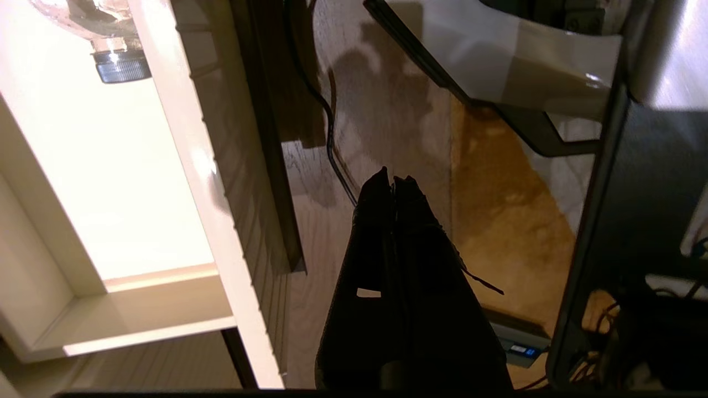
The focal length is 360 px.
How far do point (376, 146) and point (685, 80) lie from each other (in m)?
0.474

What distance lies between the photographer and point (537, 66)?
381 mm

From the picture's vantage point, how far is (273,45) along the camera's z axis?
0.564 metres

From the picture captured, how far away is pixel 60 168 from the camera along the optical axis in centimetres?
31.9

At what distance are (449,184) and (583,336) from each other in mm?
448

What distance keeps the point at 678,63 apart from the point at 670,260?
116mm

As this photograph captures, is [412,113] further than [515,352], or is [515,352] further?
[515,352]

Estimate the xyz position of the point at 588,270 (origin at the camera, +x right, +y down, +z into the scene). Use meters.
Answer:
(0.145, 0.043, 0.227)

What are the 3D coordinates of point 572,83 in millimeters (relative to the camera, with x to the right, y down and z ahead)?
(234, -130, 395)

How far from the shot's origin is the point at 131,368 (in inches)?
16.28

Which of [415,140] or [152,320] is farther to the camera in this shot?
[415,140]

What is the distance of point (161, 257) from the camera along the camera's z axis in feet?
1.199

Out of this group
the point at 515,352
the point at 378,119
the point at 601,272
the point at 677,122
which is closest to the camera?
the point at 677,122

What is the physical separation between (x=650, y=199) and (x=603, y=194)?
24 mm

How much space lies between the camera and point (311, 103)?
59.6 cm

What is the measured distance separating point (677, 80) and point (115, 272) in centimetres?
45.8

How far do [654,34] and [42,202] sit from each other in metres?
0.454

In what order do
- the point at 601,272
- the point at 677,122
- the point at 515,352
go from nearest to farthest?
1. the point at 677,122
2. the point at 601,272
3. the point at 515,352

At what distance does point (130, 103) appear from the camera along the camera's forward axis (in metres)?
0.307

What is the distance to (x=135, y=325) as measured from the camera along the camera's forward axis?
33.1 centimetres

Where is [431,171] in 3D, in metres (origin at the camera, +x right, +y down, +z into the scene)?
(0.135, -0.056, 0.661)

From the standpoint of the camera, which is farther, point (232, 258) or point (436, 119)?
point (436, 119)

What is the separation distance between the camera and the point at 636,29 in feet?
0.579
